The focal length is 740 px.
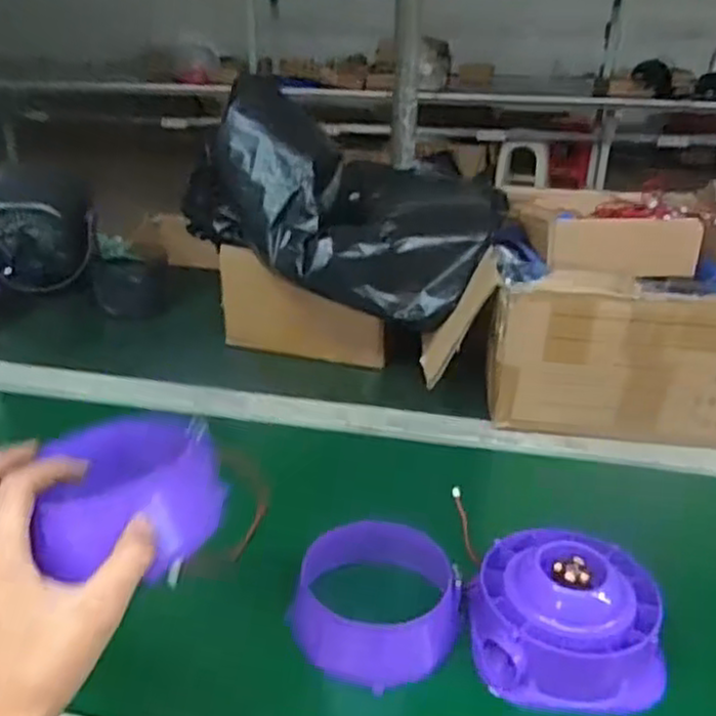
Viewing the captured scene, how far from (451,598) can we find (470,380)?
15.29 inches

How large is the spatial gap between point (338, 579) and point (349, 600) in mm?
19

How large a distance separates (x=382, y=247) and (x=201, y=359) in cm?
39.7

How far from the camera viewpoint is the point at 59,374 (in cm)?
89.5

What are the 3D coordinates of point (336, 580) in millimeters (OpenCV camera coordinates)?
(-17, 173, 575)

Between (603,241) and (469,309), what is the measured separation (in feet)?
0.719

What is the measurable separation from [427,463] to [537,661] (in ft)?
1.052

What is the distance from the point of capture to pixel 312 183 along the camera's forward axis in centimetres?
81.1

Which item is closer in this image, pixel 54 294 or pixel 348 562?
pixel 348 562

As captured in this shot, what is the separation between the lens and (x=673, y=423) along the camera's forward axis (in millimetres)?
774

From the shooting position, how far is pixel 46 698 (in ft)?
1.107

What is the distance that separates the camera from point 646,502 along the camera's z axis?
82.2 cm

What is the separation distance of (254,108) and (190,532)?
0.535m

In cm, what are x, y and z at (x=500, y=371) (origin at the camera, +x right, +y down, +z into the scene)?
(15.0, 1.4, 78.3)

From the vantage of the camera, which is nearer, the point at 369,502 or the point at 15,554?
the point at 15,554

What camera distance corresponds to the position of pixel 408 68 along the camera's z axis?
89.27 inches

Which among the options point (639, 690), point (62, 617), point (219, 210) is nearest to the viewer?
point (62, 617)

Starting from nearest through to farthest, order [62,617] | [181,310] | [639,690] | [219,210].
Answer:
1. [62,617]
2. [639,690]
3. [219,210]
4. [181,310]

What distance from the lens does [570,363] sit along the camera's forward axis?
0.766 metres

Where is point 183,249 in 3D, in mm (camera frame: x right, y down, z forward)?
(-251, -156, 1060)

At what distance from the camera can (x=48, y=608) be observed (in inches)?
13.79

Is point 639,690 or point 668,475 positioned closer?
point 639,690

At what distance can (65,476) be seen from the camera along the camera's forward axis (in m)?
0.404
